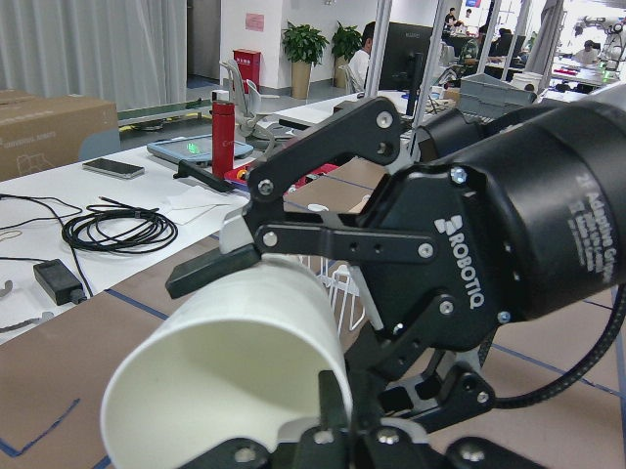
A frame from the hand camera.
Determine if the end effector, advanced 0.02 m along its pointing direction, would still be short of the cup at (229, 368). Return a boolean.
true

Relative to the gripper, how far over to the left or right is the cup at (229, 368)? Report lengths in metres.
0.051 m left

